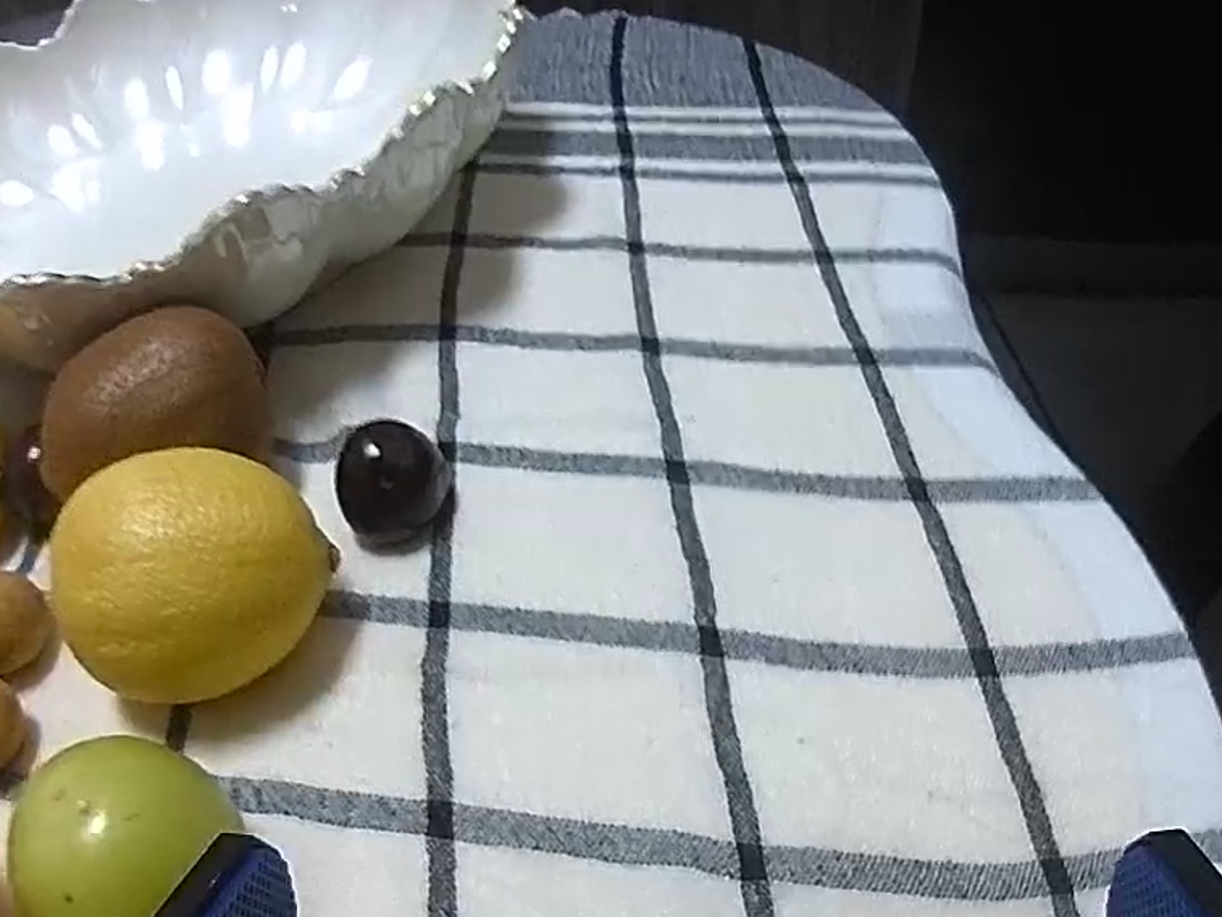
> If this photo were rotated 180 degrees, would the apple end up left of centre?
No.
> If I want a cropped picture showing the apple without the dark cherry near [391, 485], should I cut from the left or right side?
Right.
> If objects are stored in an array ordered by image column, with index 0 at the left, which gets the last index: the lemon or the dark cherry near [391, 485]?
The dark cherry.
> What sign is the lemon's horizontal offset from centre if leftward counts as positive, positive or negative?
Positive.
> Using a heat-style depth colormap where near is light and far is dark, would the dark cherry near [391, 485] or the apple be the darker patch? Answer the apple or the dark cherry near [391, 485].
The dark cherry.
